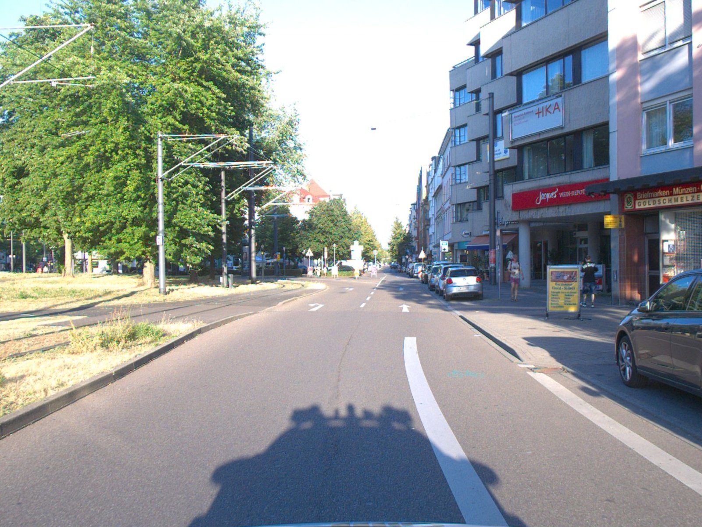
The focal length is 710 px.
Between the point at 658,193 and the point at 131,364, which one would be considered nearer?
the point at 131,364

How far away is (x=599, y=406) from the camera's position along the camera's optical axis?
7.85 meters

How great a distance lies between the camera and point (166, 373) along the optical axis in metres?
9.78

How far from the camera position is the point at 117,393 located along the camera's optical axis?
8.20 m

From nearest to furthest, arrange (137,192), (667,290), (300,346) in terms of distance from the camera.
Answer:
(667,290)
(300,346)
(137,192)

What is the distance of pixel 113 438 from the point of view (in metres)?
6.35

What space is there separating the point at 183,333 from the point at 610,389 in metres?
9.07

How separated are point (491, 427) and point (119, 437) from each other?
3.44m

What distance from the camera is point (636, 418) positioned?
7173mm

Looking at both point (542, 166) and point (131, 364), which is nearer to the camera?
point (131, 364)

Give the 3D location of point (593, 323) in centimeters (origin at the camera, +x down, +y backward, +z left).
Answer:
(146, -1810, -619)

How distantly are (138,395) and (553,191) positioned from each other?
30.6 metres

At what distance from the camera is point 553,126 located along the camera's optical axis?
117 ft

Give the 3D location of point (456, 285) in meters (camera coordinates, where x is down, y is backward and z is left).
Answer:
(0.93, -31.10, -4.65)

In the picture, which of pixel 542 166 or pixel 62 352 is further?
pixel 542 166

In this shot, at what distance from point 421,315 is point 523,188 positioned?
1820cm

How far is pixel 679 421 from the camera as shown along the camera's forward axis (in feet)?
22.9

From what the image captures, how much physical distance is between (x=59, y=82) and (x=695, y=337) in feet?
51.0

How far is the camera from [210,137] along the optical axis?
125ft

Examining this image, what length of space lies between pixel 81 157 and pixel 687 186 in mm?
29050

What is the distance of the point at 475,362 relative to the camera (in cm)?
1139

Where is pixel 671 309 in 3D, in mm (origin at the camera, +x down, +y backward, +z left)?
(492, -7902, -3576)

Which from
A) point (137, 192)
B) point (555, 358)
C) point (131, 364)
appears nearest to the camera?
point (131, 364)
